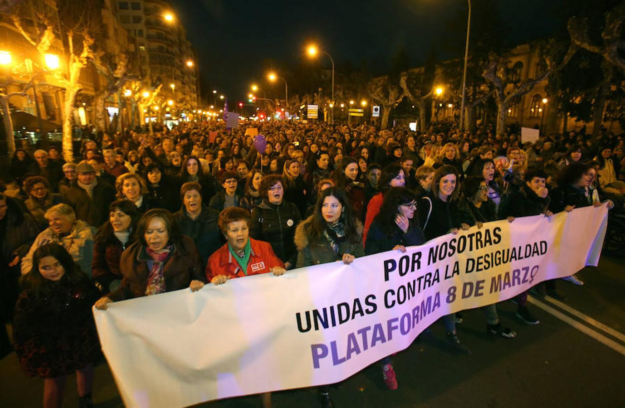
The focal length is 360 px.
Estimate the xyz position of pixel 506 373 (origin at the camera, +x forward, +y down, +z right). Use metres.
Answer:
(3.49, 1.63, 1.86)

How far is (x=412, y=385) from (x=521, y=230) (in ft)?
6.98

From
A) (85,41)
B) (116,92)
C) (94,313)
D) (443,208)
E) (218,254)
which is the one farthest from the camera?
(116,92)

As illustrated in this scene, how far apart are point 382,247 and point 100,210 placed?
4169mm

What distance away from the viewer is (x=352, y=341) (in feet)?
9.86

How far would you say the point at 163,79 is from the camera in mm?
75188

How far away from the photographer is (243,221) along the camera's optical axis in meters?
3.18

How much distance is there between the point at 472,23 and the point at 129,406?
35.8 m

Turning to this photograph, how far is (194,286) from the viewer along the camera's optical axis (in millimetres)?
2615

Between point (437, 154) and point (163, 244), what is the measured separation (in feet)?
22.4

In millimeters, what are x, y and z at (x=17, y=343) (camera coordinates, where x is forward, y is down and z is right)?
(2740, 1052, -2223)

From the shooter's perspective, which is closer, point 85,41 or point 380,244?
point 380,244

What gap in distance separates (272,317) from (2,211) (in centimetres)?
322

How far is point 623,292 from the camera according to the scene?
507cm

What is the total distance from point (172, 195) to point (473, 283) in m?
4.58

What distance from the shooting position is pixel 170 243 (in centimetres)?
308

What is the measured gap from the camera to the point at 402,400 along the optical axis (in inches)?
126

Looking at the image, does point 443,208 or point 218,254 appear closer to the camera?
point 218,254

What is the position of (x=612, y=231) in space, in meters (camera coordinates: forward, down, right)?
(6.44, 0.49, 5.31)

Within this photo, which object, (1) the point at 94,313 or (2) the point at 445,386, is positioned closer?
(1) the point at 94,313

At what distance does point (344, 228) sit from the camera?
340cm

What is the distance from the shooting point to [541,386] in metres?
3.31

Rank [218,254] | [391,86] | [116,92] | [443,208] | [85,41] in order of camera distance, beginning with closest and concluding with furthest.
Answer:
[218,254] < [443,208] < [85,41] < [116,92] < [391,86]
